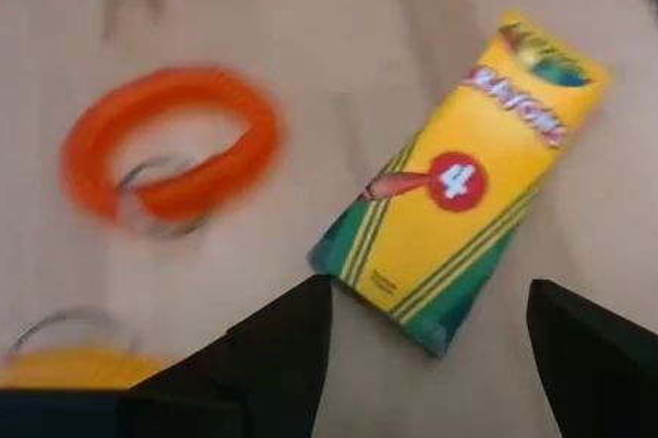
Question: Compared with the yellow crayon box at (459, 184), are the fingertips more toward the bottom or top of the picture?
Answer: Bottom.

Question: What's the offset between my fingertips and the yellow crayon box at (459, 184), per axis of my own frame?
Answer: Right: 0.9 cm, then up: 2.1 cm, then forward: 1.7 cm.

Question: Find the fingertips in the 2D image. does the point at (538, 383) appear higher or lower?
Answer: Lower.

